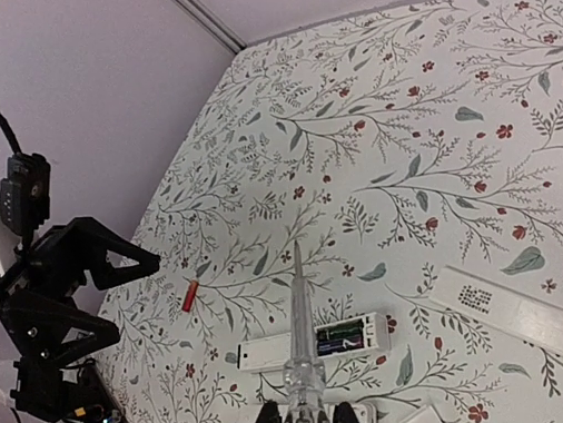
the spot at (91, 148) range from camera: 0.68 m
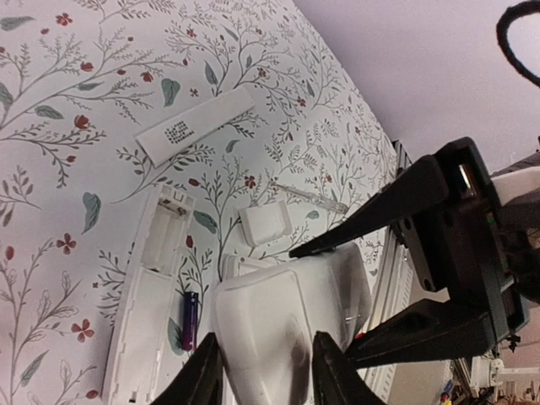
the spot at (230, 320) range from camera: 0.08 m
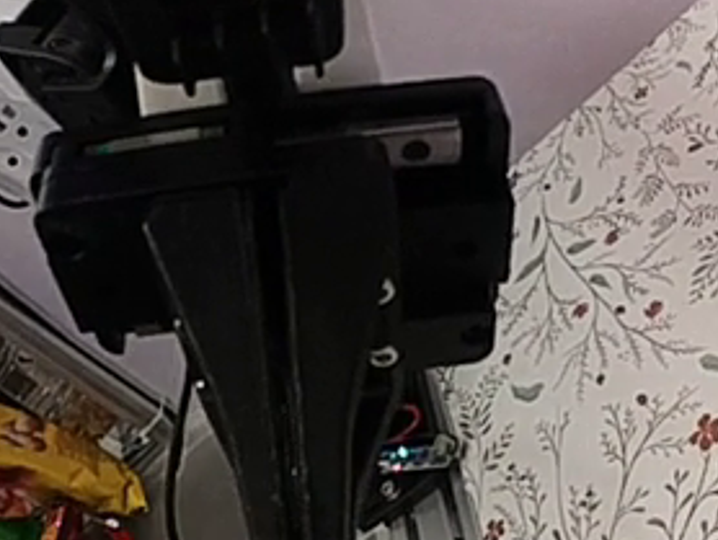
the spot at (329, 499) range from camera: 0.14 m
